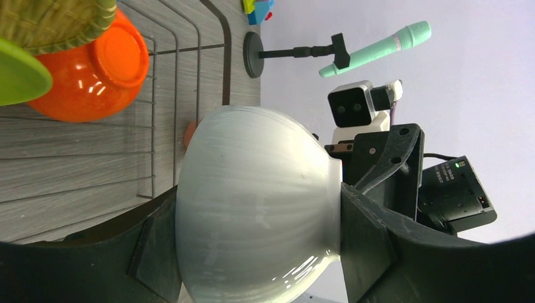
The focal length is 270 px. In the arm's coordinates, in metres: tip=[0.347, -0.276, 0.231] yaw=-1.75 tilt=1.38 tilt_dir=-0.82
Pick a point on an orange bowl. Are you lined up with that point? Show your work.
Orange bowl: at (99, 71)
Going straight down, the gripper lands at: (9, 178)
Offset right in the picture ≈ 0.006 m
Offset up in the picture ≈ 0.078 m
Picture right, in the arm's axes = (cos(yaw), sin(yaw)) = (cos(-1.75), sin(-1.75)) = (-0.178, -0.984)
Picture up, in the arm's axes = (-sin(yaw), cos(yaw)) = (0.984, -0.178)
Move = offset right × picture right + offset up × picture up = 0.006 × (-0.178, -0.984) + 0.078 × (0.984, -0.178) = (0.076, -0.020) m
New position = tip + move = (0.347, -0.276) + (0.076, -0.020) = (0.423, -0.296) m
Length of the move = √(0.076² + (-0.020)²) = 0.079 m
Lined up (within 0.02 m)? 0.079 ≥ 0.02, so no
